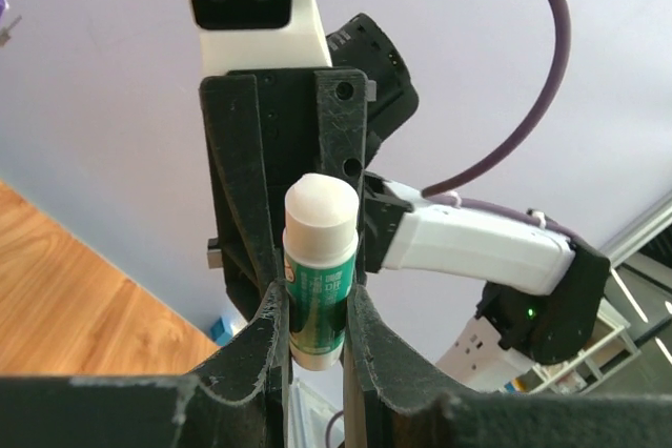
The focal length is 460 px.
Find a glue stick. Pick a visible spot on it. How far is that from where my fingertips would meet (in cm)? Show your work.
Where the fingertips would meet: pixel (321, 294), depth ≈ 14.9 cm
Glue stick: pixel (322, 202), depth ≈ 10.8 cm
Forward = object depth - fingertip depth = 10.8 - 14.9 = -4.1 cm
Right of the fingertips ≈ 0.1 cm
Down from the fingertips ≈ -2.6 cm
Distance = √(forward² + right² + down²) = √((-4.1)² + 0.1² + (-2.6)²) = 4.9 cm
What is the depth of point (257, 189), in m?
0.182
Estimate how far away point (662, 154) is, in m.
0.808
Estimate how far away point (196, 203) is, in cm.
70.1
